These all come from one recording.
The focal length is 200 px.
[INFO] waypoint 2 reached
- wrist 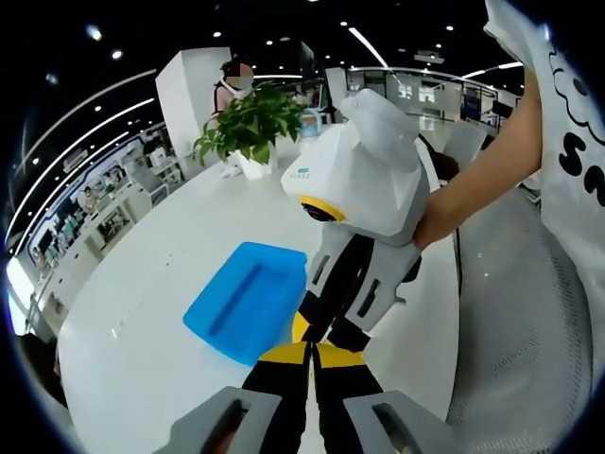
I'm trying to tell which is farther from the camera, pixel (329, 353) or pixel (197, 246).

Pixel (197, 246).

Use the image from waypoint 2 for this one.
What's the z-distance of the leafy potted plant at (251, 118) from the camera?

48.9 cm.

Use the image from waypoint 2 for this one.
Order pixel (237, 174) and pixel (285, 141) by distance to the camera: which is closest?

Pixel (237, 174).

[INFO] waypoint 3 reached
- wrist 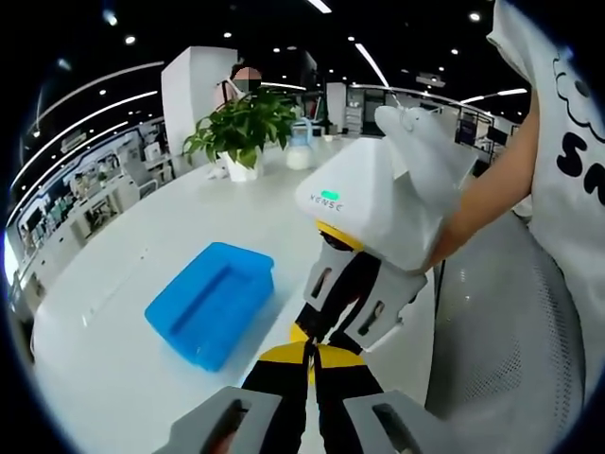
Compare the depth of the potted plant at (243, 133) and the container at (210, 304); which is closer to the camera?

The container.

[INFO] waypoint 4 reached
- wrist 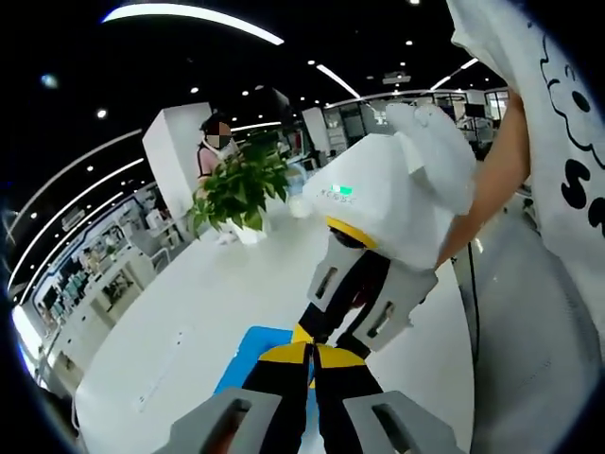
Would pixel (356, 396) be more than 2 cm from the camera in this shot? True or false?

True.

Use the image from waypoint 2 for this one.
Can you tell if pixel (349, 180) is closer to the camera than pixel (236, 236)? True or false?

True.

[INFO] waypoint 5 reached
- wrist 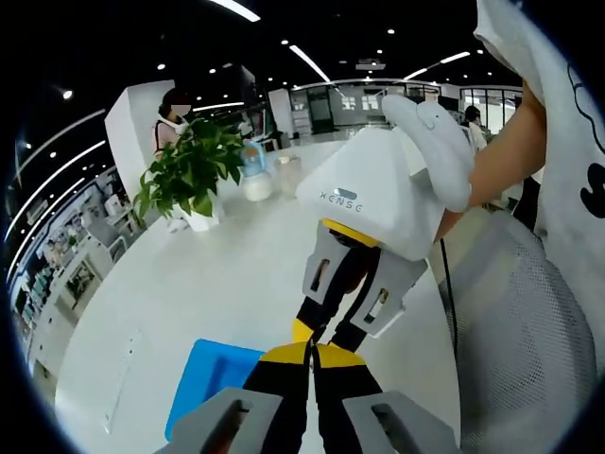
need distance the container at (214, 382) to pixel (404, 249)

30.2 cm.

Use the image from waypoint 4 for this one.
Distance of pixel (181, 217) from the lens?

256.6 cm.

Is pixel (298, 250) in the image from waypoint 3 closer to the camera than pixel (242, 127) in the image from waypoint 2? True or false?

True.

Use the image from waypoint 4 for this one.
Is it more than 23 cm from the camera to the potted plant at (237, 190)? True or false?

True.

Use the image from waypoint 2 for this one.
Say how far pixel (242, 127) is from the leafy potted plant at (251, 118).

4.5 cm.

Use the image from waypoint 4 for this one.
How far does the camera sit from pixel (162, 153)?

211.1 cm.

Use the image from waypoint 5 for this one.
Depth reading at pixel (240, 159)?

56.3 cm.

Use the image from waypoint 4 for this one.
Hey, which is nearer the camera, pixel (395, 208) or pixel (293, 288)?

Pixel (395, 208).

